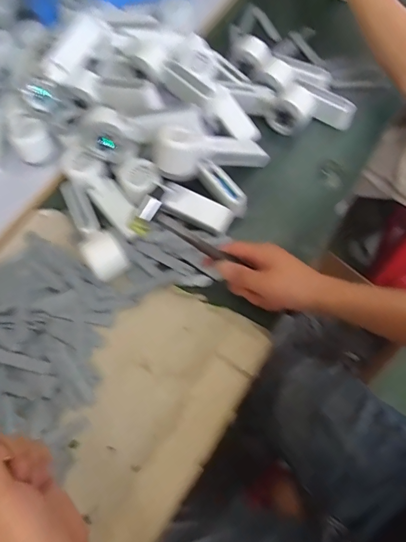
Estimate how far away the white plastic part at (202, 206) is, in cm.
54.1
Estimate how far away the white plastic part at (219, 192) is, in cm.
54.6
